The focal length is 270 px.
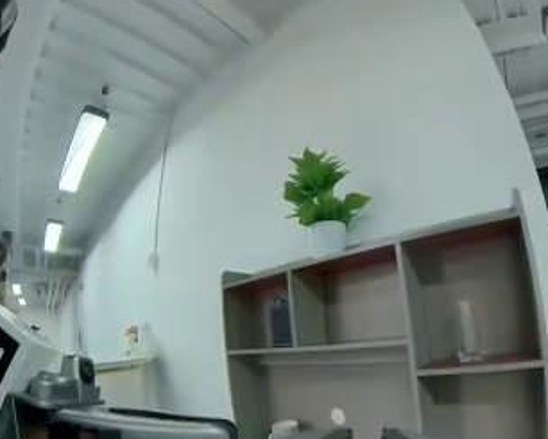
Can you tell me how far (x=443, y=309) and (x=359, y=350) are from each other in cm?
25.1

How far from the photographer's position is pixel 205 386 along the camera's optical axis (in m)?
1.14

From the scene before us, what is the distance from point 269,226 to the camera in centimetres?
102.3

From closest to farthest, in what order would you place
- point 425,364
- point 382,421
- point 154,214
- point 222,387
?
point 425,364 < point 382,421 < point 222,387 < point 154,214

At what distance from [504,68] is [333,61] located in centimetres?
156.4

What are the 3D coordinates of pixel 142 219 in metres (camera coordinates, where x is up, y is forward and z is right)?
(0.033, 2.199, -1.016)

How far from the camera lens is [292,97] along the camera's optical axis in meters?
1.15

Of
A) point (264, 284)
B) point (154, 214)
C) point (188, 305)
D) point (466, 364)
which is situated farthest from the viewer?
point (154, 214)

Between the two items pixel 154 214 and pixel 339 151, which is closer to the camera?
pixel 339 151

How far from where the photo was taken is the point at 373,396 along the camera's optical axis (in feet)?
1.86

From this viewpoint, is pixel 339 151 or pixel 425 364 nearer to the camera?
pixel 425 364

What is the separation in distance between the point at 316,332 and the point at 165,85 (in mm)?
2191

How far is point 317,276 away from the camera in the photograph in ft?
2.55

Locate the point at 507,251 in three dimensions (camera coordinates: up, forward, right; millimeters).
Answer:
(-41, 444, 497)

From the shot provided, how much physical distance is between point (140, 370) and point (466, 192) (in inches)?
79.41

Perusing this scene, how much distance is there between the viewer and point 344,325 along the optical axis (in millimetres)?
693

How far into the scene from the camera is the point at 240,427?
741mm

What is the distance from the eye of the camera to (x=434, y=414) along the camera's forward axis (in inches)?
16.40

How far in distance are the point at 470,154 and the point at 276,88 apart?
933 mm

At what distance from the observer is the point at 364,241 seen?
28.31 inches

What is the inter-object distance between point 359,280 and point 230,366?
503mm

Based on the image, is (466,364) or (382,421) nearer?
(466,364)

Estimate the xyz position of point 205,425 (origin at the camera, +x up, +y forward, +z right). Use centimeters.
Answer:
(-10.8, 12.8, -4.7)
